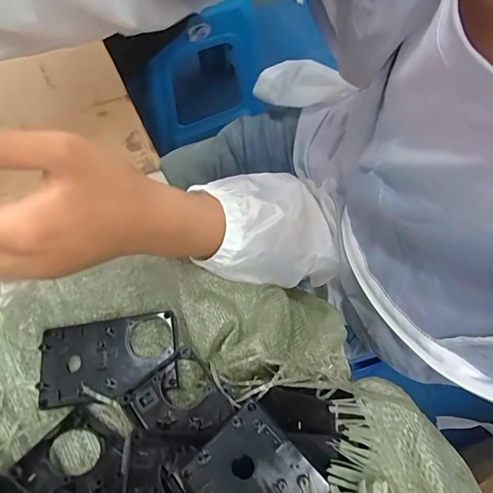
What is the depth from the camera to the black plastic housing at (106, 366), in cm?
29.4
